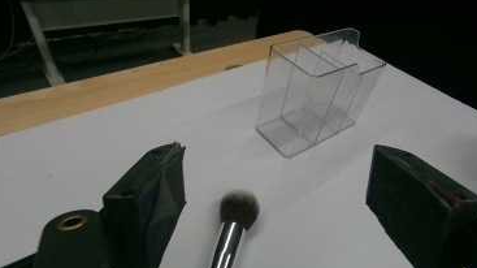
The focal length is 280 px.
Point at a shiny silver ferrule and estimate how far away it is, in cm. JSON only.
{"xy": [232, 232], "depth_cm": 21.7}
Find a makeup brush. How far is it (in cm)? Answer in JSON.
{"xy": [239, 207], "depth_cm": 22.8}
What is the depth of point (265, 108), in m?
0.30
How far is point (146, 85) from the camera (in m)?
0.40
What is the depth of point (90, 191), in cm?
24.7
